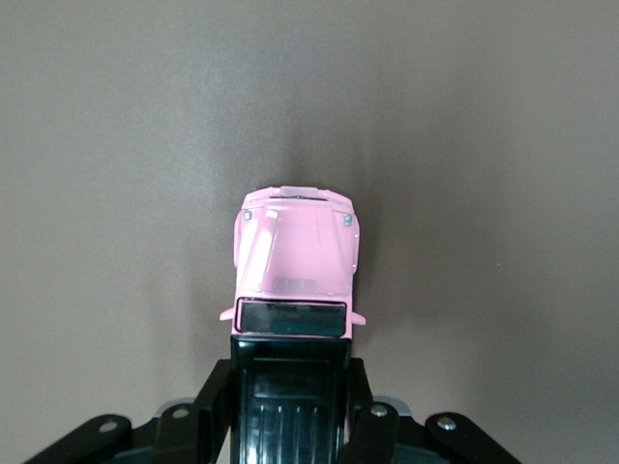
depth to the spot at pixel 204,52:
6 inches.
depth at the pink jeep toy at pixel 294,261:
5 inches.
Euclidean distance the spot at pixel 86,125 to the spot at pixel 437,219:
6 inches.
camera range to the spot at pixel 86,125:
6 inches.
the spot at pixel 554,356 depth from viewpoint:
7 inches.
